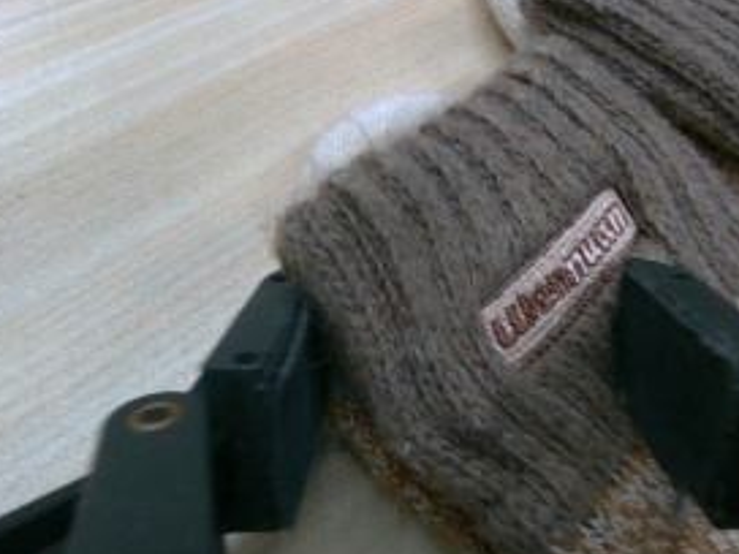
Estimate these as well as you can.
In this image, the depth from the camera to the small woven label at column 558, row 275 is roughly 0.087 meters.
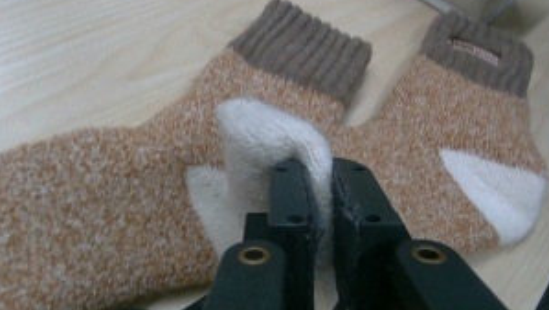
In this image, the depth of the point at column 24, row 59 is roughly 0.234 meters.
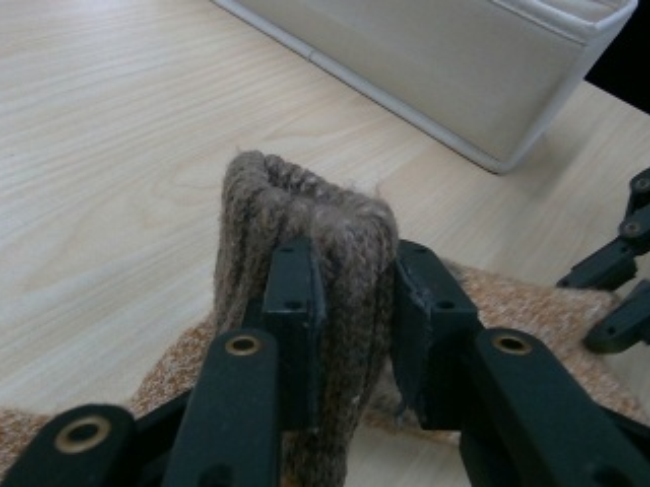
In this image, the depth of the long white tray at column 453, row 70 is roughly 0.290 meters.
